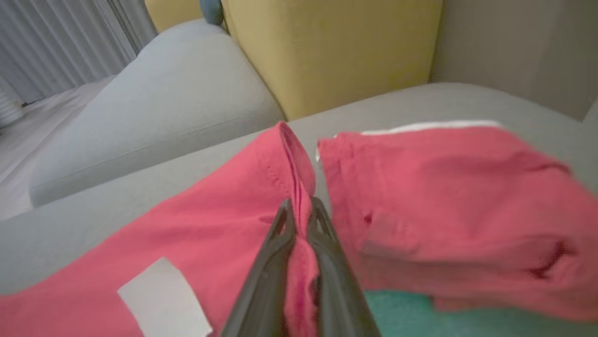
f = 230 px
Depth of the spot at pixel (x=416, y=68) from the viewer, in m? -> around 0.448 metres
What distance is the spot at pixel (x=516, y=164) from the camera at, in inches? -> around 5.3 inches
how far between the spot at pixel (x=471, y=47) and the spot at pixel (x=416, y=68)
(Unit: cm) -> around 9.2 centimetres
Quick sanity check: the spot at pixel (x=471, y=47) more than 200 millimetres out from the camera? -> yep
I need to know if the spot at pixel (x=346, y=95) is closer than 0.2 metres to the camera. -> nope
